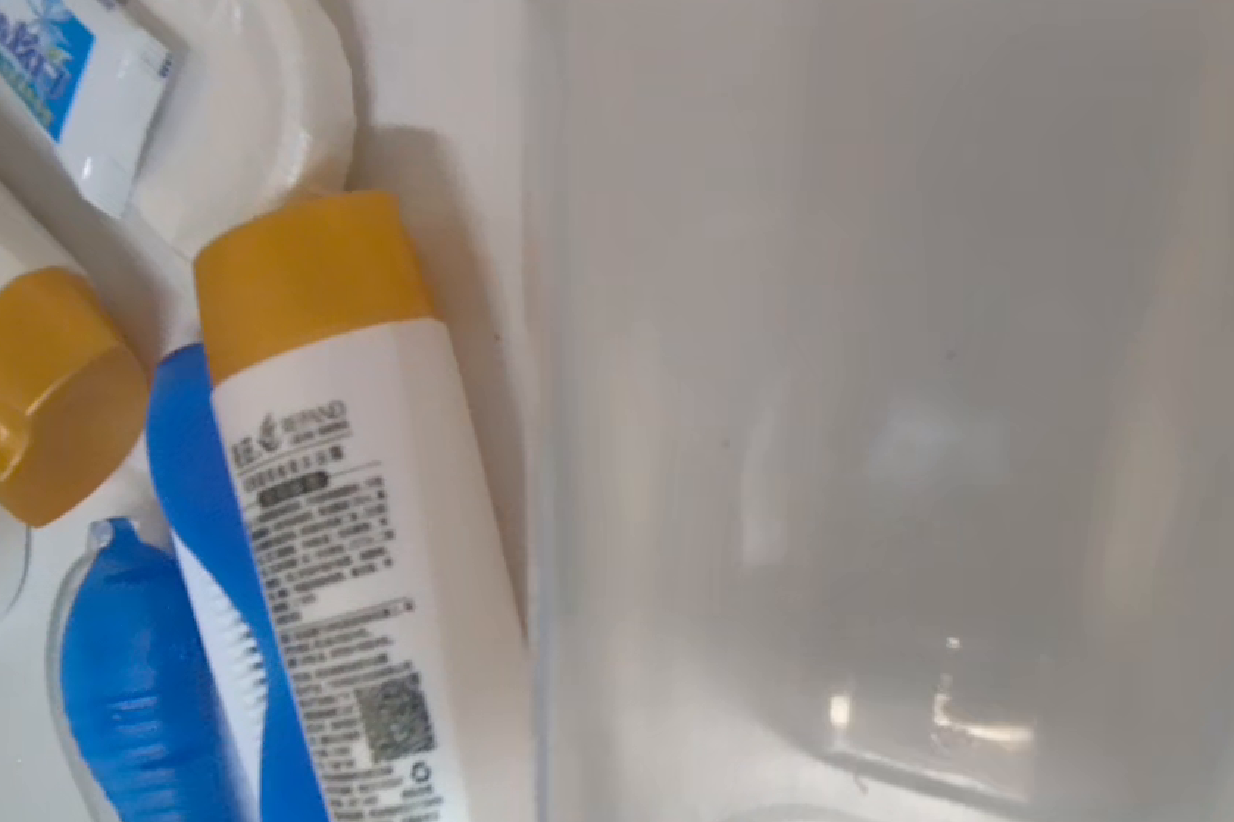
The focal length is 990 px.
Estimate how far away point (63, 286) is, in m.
0.17
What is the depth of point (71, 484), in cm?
17.9
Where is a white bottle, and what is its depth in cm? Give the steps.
Position in the image: (331, 350)
Endpoints: (284, 660), (511, 600)
Size in pixels = √((511 - 284)² + (660 - 600)²) = 235 px
Real size ≈ 3.5 cm
Distance from the camera = focal length · real size / size in pixels = 990 · 3.5 / 235 = 14.7 cm
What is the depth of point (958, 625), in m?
0.13
